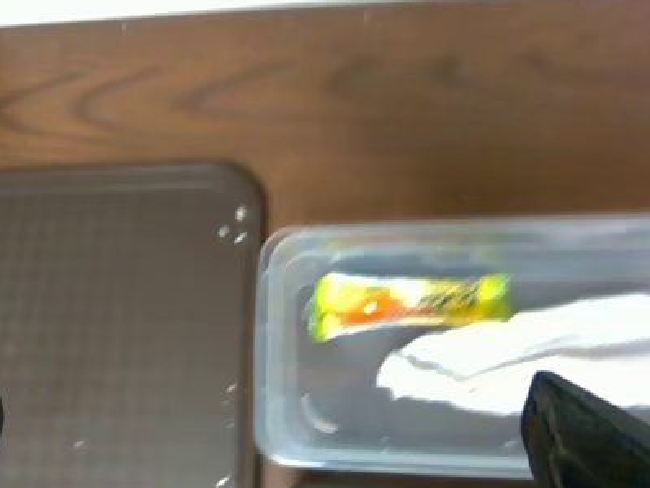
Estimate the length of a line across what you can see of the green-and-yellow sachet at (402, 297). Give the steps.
Real span ≈ 13.5 cm
Edges: (311, 308), (508, 286)
Apparent span = √((508 − 311)² + (308 − 286)²) = 198 px
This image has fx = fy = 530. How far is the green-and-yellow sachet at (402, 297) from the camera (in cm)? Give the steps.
Depth = focal length × real span ÷ apparent span = 530 × 13.5 ÷ 198 = 36.1 cm
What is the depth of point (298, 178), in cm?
43.9
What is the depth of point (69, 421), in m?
0.40
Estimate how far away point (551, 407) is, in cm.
8.7
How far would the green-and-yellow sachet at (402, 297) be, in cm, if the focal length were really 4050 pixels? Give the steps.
Depth = focal length × real span ÷ apparent span = 4050 × 13.5 ÷ 198 = 276.1 cm
